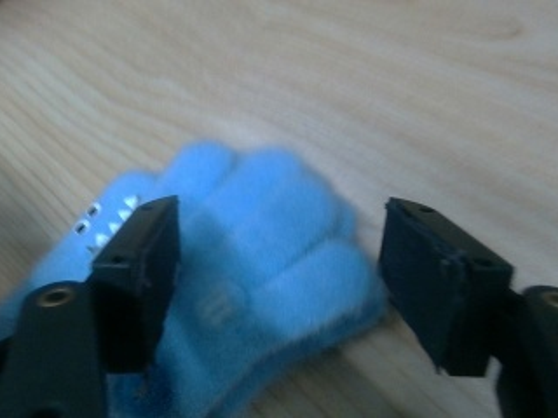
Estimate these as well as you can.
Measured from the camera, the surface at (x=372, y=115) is 140 mm away.
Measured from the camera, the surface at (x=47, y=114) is 161 mm away.
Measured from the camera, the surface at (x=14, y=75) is 176 mm away.
